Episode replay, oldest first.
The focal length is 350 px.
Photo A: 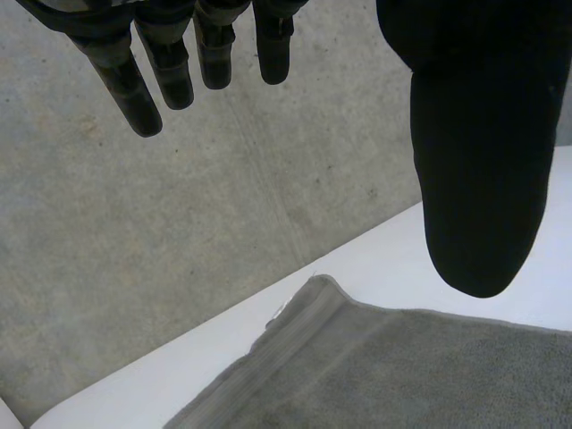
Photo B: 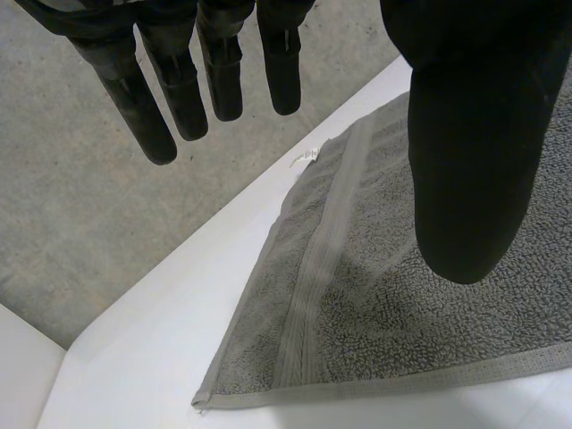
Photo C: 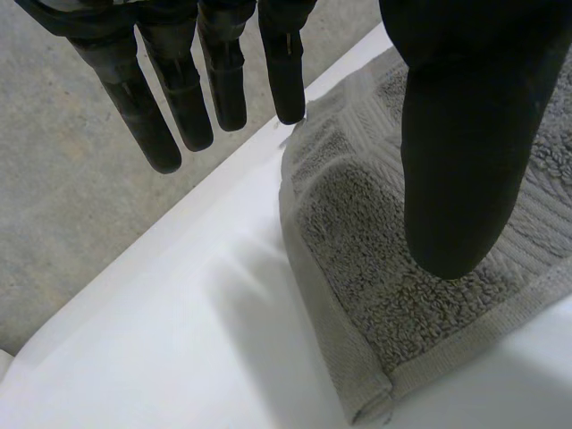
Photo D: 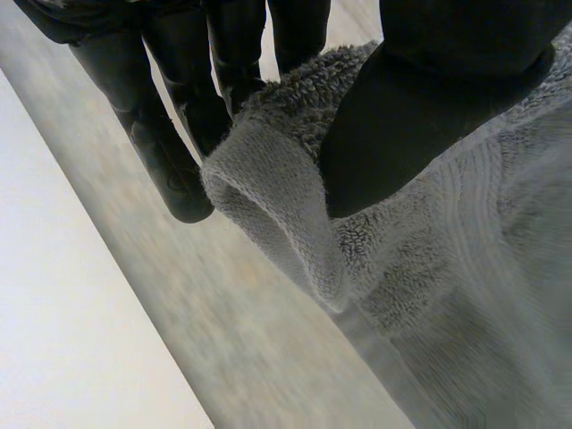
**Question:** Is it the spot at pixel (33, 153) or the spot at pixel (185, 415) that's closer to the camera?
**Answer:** The spot at pixel (185, 415).

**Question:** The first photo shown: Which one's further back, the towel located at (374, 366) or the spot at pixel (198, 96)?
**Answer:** The spot at pixel (198, 96).

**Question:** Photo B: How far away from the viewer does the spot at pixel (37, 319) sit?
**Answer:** 54.7cm.

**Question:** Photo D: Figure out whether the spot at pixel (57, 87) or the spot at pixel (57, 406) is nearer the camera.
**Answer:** The spot at pixel (57, 406).

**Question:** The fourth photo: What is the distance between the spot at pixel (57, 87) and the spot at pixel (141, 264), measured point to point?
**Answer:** 38.9cm.

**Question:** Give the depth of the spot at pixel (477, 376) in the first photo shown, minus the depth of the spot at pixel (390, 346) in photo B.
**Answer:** 13.5cm.

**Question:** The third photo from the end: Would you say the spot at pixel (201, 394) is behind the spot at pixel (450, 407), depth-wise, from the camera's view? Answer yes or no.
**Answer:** Yes.

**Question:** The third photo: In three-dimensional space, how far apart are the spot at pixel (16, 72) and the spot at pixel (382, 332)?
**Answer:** 52.7cm.

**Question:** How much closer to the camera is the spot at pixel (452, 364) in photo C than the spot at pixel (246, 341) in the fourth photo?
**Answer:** 45.3cm.

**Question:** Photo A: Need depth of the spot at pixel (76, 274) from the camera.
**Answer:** 60.0cm.

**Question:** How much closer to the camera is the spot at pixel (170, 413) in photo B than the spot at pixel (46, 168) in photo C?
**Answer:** 20.0cm.

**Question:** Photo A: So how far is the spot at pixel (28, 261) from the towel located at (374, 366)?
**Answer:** 56.4cm.

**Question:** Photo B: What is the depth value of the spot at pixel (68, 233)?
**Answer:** 54.3cm.

